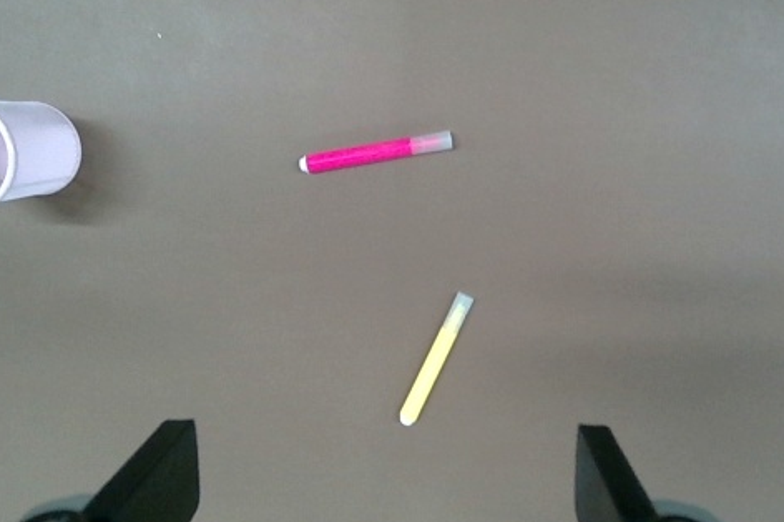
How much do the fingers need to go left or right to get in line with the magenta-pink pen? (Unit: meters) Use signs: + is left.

-0.006

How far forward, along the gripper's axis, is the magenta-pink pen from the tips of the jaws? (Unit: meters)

0.406

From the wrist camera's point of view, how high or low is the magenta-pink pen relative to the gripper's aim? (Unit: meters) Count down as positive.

-0.065

